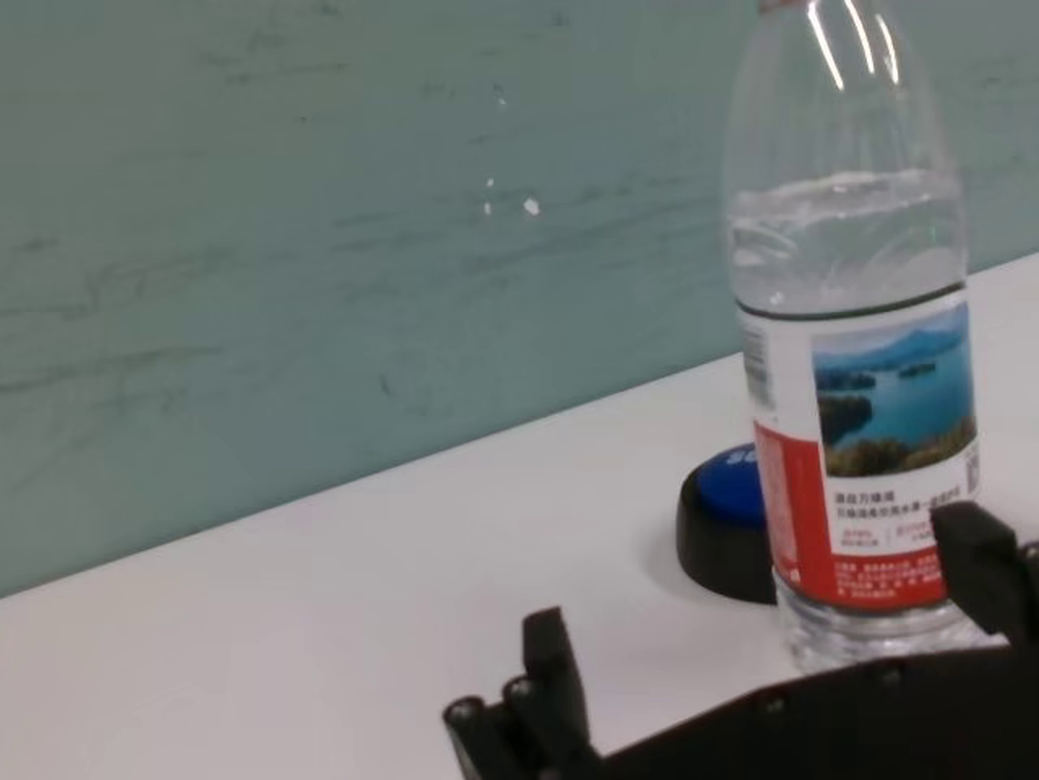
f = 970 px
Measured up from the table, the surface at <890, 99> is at 176 mm.
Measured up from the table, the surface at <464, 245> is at 112 mm.
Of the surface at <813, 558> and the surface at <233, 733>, the surface at <813, 558> is higher.
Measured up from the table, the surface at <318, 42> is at 226 mm.
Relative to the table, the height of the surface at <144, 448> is 52 mm.
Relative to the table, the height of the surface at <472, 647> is 0 mm.
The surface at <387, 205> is 143 mm above the table.
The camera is 204 mm above the table.
